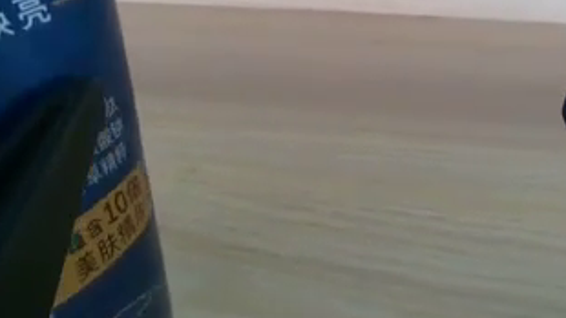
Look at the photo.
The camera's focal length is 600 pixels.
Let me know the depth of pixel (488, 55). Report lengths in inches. Pixel (488, 55) has a depth from the camera of 14.7 in.
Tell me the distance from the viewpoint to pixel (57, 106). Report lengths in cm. Along the camera's viewing axis, pixel (57, 106) is 10.7 cm out.
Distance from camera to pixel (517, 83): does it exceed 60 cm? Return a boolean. false
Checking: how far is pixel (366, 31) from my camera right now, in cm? Looking through the camera, pixel (366, 31) is about 40.6 cm away.
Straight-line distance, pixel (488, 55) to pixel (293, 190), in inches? Between pixel (488, 55) and pixel (293, 190), the distance is 6.9 in.
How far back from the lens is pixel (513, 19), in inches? Seen from the camera, pixel (513, 19) lies at a depth of 16.3 in.
